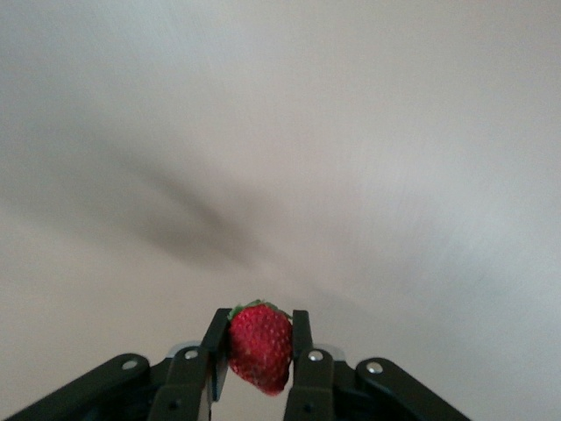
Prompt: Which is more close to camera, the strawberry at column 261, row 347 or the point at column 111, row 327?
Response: The strawberry at column 261, row 347.

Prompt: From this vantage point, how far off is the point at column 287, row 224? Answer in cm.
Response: 22 cm.

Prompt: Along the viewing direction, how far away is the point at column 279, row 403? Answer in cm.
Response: 25 cm.

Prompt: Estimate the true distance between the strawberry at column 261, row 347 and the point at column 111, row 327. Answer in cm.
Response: 15 cm.

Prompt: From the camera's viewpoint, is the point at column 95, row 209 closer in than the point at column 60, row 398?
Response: No.

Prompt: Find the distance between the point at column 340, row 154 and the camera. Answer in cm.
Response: 21 cm.

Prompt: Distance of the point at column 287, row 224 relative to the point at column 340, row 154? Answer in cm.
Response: 5 cm.

